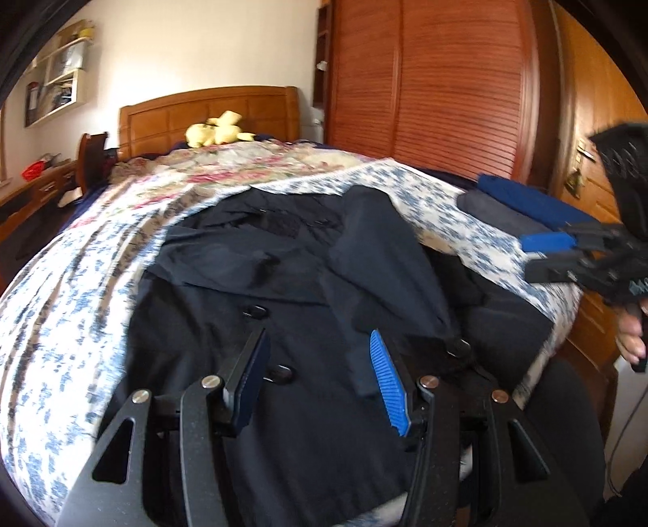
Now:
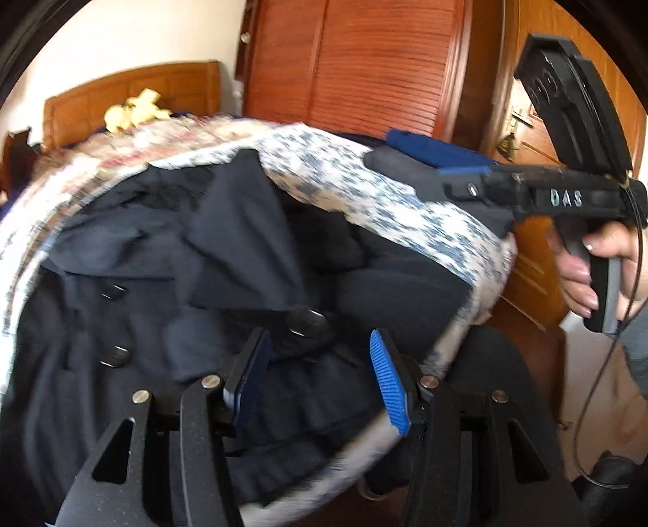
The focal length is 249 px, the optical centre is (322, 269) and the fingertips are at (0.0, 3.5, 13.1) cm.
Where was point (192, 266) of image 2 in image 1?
[346, 295]
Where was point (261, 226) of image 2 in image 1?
[406, 263]
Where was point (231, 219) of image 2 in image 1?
[378, 254]
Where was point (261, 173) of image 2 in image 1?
[394, 212]
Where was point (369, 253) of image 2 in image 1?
[482, 293]
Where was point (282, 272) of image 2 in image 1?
[430, 305]
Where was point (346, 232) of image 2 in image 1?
[464, 274]
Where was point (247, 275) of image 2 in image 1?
[398, 306]
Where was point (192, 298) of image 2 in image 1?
[356, 325]
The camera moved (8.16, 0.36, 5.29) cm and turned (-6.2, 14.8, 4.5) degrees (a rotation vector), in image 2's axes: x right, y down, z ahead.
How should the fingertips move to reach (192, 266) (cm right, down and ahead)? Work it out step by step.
In image 1: (346, 295)
Lens distortion: too large to triangulate
Estimated depth ≈ 22.2 cm
Right of the camera ≈ -12.8 cm
Down from the camera ≈ -0.4 cm
Offset = (right, down, depth) − fingertips = (-12.8, -0.4, 22.2) − (0.0, 3.5, 13.1) = (-12.8, -3.9, 9.1) cm
If I closed now, would that point be between the fingertips? no
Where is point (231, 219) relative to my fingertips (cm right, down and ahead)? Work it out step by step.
In image 1: (378, 254)
Lens distortion: too large to triangulate
Estimated depth ≈ 23.1 cm
Right of the camera ≈ -9.0 cm
Down from the camera ≈ -4.9 cm
Offset = (right, down, depth) − fingertips = (-9.0, -4.9, 23.1) − (0.0, 3.5, 13.1) = (-9.0, -8.4, 10.0) cm
If I closed now, would that point be between the fingertips? no
